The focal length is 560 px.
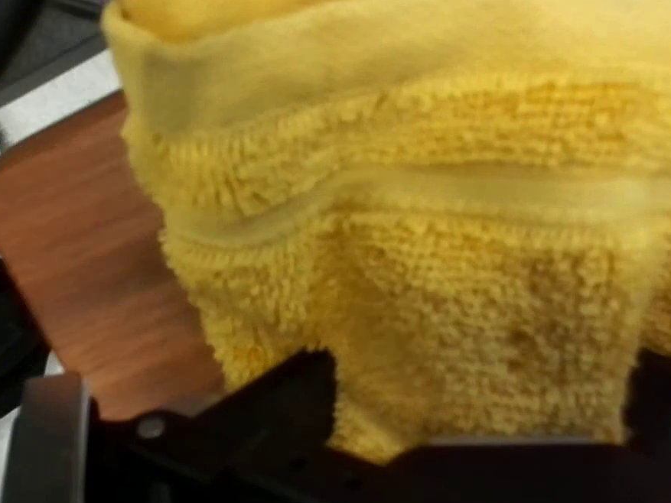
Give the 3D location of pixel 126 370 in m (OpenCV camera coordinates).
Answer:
(-0.056, 0.032, 0.153)

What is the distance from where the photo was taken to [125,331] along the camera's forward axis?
151 millimetres

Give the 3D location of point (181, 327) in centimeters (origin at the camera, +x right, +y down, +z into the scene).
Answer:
(-4.0, 2.0, 14.9)

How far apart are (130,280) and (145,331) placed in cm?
1.4

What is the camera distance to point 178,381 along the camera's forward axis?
0.15 metres

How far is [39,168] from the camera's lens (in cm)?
14.3

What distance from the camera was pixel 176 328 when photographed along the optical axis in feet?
0.49

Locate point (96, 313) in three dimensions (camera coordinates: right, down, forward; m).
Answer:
(-0.063, 0.016, 0.150)

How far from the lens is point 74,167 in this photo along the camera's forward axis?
0.14 m

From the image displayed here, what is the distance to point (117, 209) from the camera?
14.4cm

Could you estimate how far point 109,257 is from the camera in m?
0.15

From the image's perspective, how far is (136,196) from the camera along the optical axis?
0.468 ft

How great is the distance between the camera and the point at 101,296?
14.9 cm
